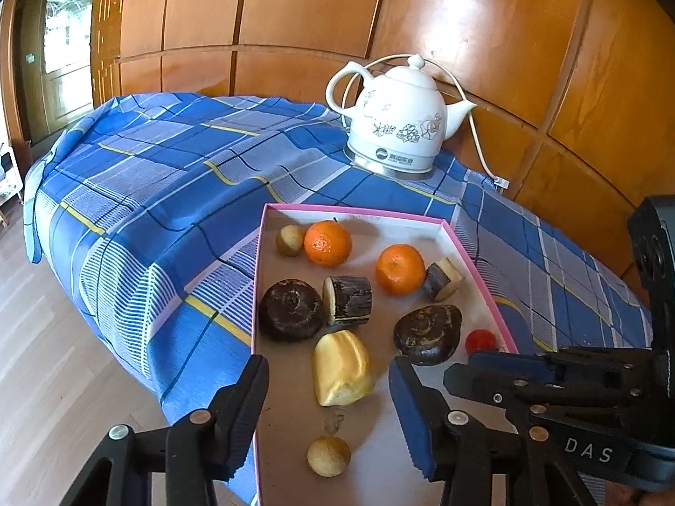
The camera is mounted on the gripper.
Input: If the gripper always grabs whichever remaining object is closest to the camera, would it grab the white kettle at [400, 117] earlier than the red tomato at [481, 338]?
Output: no
Input: Reading the picture as a north-up map, is the small brown fruit at [328, 454] further south than the white kettle at [400, 117]?
Output: yes
Input: Should the camera swing left or right to bring the red tomato at [481, 338] toward the centre of the view?
Output: right
Input: Reading the image from left to right, which do you come to first, the white kettle at [400, 117] or the dark round fruit at [289, 313]?
Output: the dark round fruit
Input: In 'from the camera, the red tomato at [481, 338] is on the ___ of the small brown fruit at [328, 454]', which option is correct, right or left?
Output: right
Input: Zoomed in at the top of this image and scrolling down, which of the small brown fruit at [328, 454] or the white kettle at [400, 117] comes into view first?
Output: the white kettle
